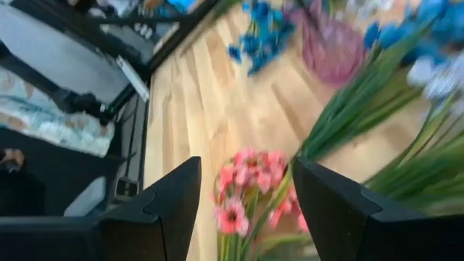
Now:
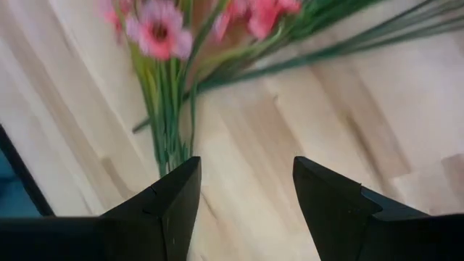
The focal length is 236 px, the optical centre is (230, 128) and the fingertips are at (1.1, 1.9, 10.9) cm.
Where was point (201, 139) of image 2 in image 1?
out of view
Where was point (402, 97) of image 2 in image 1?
out of view
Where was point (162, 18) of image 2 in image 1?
[235, 209]
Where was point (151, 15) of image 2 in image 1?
[230, 206]
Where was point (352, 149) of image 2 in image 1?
out of view
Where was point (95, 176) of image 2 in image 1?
out of view
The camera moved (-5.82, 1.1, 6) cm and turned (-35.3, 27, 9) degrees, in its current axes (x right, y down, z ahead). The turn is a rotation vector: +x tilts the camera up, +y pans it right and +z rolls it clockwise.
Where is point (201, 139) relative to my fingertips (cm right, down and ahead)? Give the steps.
Same point in image 1: out of view, so can't triangulate
Depth by eye ≈ 20.3 cm
Right of the camera = (x − centre x) × depth / focal length = (201 − 230) × 20.3 / 236 = -2.5 cm
Down from the camera = (y − centre y) × depth / focal length = (139 − 128) × 20.3 / 236 = 0.9 cm
Offset = (right, down, depth) − fingertips = (-2.5, 0.9, 20.3) − (1.1, 1.9, 10.9) = (-3.6, -1.0, 9.4) cm
Between the fingers? no
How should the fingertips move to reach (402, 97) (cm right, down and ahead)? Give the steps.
Same point in image 1: out of view, so can't triangulate
Depth by eye ≈ 15.7 cm
Right of the camera ≈ 11.6 cm
Down from the camera ≈ -2.1 cm
Offset = (right, down, depth) − fingertips = (11.6, -2.1, 15.7) − (1.1, 1.9, 10.9) = (10.5, -4.0, 4.8) cm
Between the fingers? no
